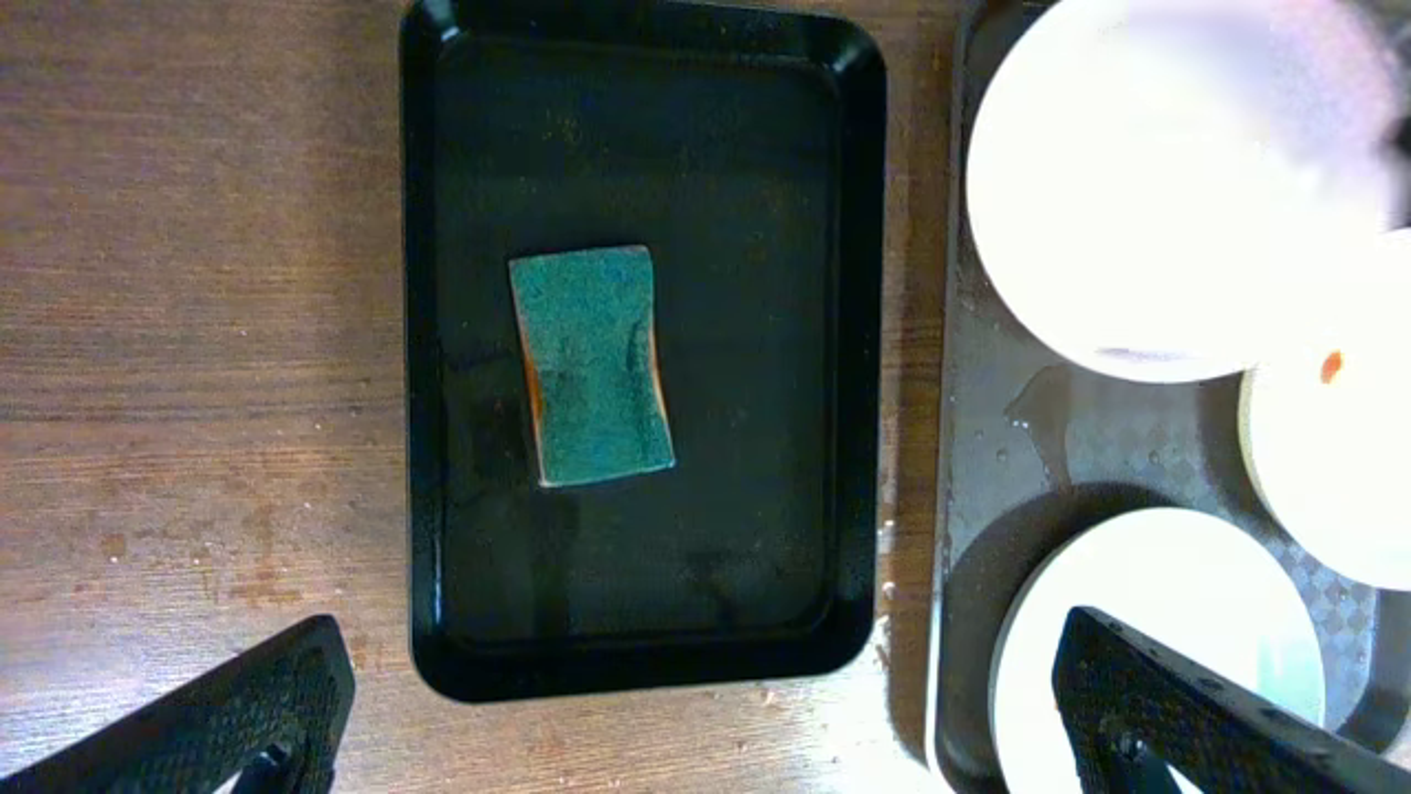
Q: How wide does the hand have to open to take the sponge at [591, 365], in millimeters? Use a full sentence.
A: To fit around the sponge at [591, 365], the fingers should spread 53 mm.
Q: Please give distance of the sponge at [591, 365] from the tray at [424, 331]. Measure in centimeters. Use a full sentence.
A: The Euclidean distance from the sponge at [591, 365] to the tray at [424, 331] measures 7.2 cm.
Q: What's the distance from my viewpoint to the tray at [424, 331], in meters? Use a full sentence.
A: From the viewpoint of this photo, the tray at [424, 331] is 0.294 m away.
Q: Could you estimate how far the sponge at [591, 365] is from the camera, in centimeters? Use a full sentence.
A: From the lens, the sponge at [591, 365] is about 28.7 cm away.
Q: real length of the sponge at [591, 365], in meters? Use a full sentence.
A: In real life, the sponge at [591, 365] is about 0.093 m long.
